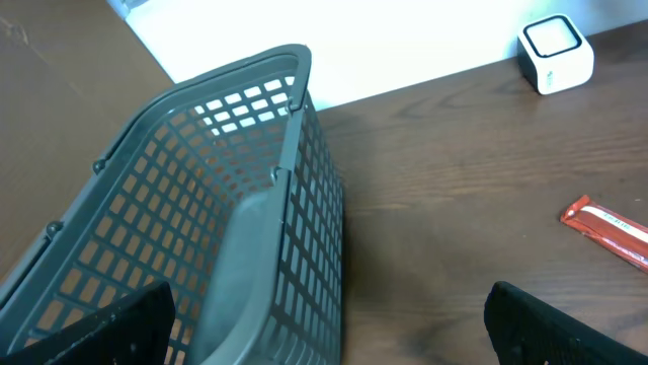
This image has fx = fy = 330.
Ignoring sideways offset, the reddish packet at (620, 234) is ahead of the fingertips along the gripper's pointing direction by 24.5 centimeters.
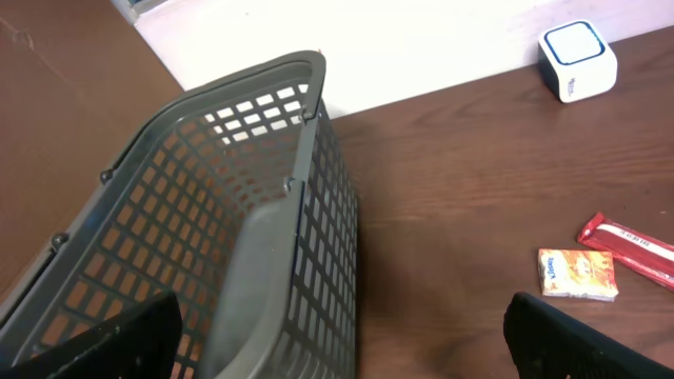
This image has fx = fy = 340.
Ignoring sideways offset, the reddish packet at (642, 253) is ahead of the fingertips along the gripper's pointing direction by 24.1 centimeters.
